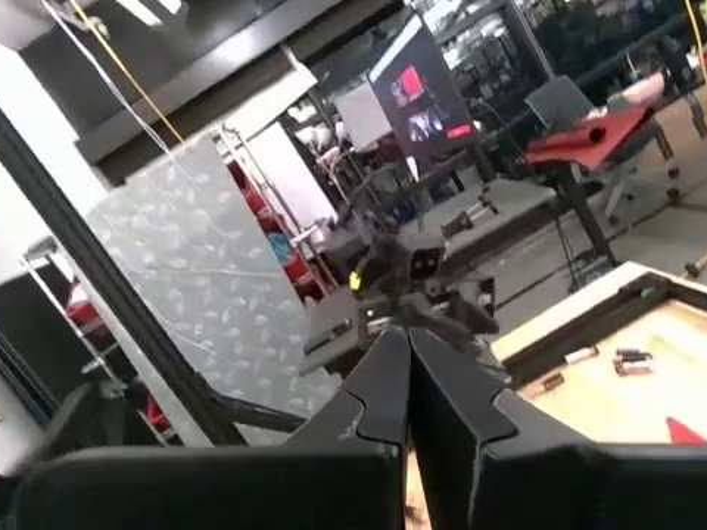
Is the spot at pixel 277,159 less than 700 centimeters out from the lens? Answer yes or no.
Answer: Yes
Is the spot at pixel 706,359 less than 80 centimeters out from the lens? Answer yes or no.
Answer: Yes
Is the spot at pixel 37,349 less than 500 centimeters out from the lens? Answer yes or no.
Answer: Yes
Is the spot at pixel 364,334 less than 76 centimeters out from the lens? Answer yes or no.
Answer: Yes
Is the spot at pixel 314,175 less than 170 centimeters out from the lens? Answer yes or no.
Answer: No
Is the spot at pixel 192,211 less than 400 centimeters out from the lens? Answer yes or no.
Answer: Yes
